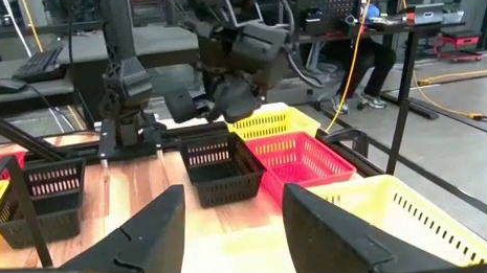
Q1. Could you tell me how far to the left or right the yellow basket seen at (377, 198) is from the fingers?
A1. 17.6 centimeters to the right.

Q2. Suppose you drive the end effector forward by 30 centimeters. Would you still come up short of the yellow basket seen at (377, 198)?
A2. No.

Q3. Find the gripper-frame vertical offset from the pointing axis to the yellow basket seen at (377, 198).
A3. 13.6 centimeters down.

